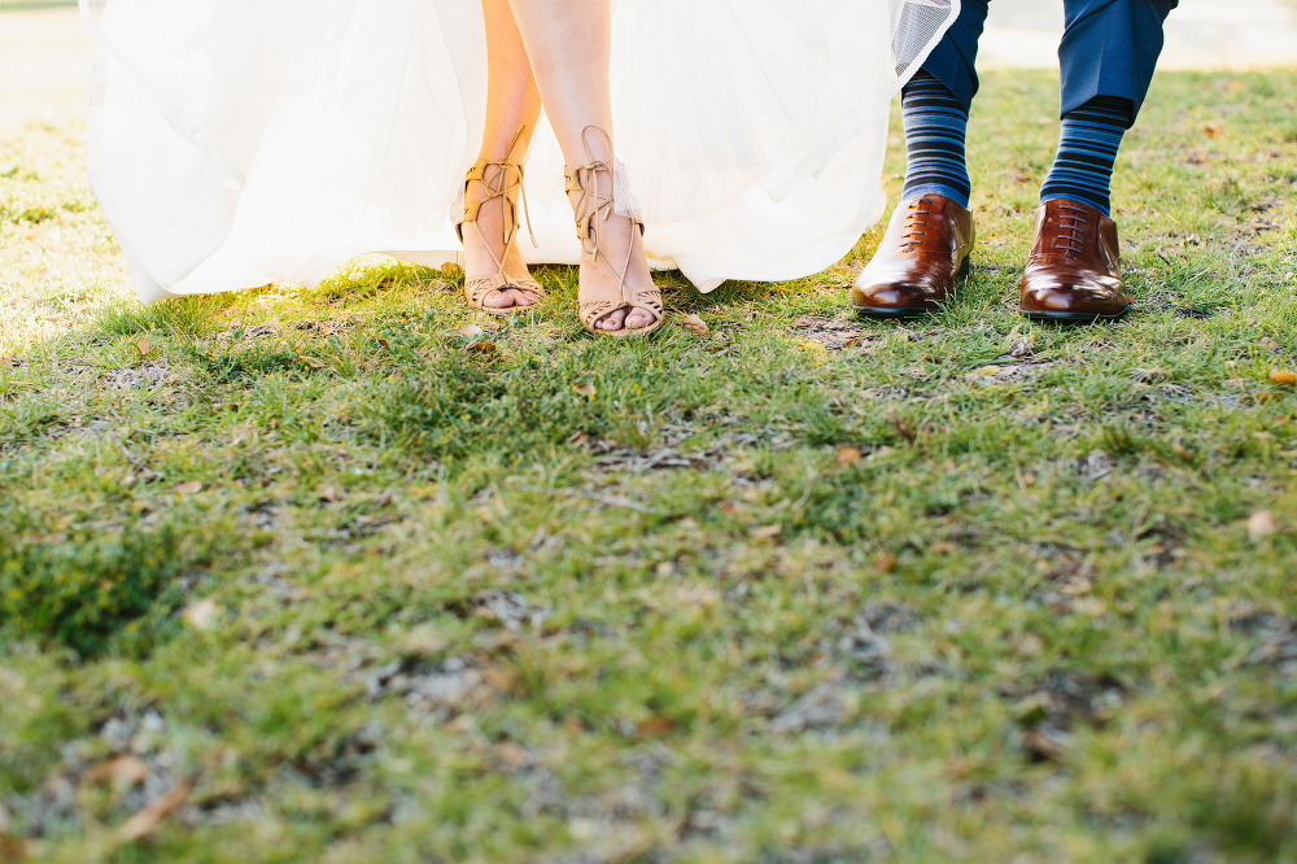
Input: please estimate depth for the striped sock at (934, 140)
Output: 119.9 cm
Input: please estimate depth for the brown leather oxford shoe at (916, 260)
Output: 114.0 cm
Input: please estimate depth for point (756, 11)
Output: 115.4 cm
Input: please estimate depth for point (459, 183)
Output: 118.9 cm
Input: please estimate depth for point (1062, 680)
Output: 71.3 cm
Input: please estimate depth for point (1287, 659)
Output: 71.3 cm
